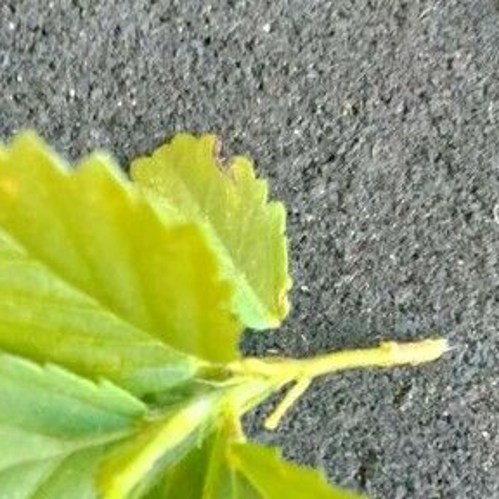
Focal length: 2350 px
Measured along its longest side, the stem at x=326, y=368 is about 1.6 centimetres.
The Euclidean distance from the stem at x=326, y=368 to the leaf cluster at x=148, y=466 measures 2.0 centimetres.
